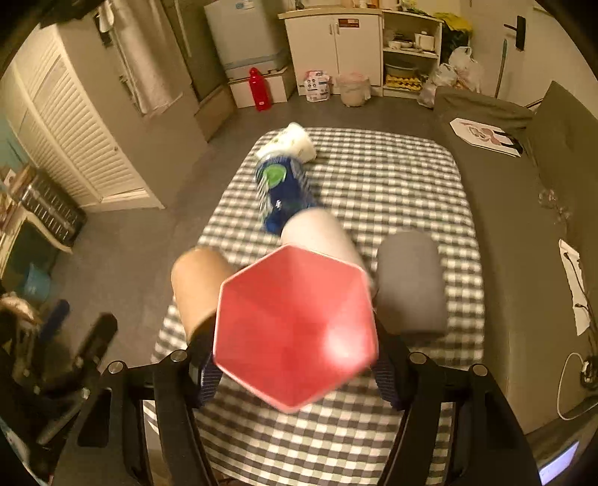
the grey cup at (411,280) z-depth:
18 cm.
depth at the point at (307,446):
17 cm.
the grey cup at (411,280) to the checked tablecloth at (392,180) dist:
20 cm.
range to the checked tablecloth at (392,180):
32 cm.
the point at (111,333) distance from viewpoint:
12 cm.
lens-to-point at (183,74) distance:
97 cm.
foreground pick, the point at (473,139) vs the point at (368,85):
The point at (473,139).
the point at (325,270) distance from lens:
9 cm.
